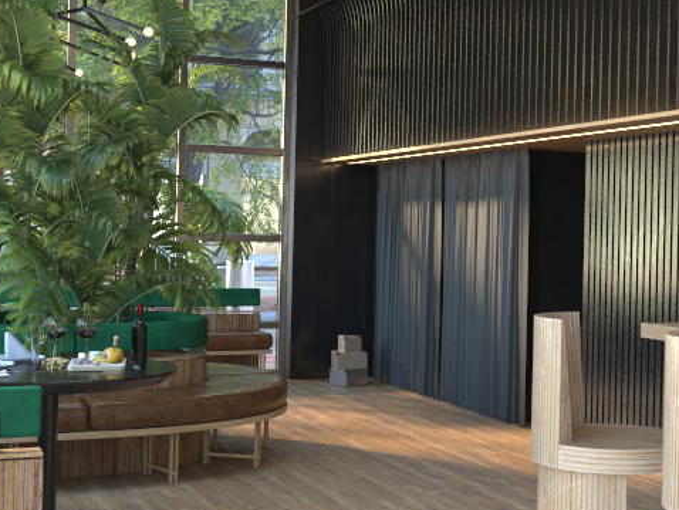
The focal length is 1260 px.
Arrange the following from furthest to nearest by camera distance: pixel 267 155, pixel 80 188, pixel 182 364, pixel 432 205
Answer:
pixel 267 155 → pixel 432 205 → pixel 80 188 → pixel 182 364

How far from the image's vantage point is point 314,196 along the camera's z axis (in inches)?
472

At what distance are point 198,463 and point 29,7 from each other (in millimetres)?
2805

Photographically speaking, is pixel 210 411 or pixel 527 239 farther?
pixel 527 239

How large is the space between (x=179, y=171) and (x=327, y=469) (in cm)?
494

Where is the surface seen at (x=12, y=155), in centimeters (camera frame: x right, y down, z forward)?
(-183, -57, 748)

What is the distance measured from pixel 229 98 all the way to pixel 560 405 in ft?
27.4

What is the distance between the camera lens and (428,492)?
6780 millimetres

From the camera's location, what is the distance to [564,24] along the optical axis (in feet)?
24.9

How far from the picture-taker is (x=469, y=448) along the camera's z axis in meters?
8.16

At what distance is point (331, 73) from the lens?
468 inches

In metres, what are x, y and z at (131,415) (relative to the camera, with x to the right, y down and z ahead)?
(-1.07, 0.84, 6.87)

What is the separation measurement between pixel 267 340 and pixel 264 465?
3.86m

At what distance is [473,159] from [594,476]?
20.3ft

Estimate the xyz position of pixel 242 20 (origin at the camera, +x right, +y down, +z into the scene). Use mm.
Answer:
(-892, -2184, 11965)

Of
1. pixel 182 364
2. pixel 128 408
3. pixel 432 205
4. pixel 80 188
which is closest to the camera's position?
pixel 128 408

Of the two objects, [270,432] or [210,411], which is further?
[270,432]

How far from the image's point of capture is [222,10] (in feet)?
39.1

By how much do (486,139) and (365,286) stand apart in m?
3.87

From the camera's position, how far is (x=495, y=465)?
24.8ft

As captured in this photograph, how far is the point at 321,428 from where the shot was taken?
9.00 meters

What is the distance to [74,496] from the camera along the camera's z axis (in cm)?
675

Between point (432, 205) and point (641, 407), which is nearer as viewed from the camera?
point (641, 407)
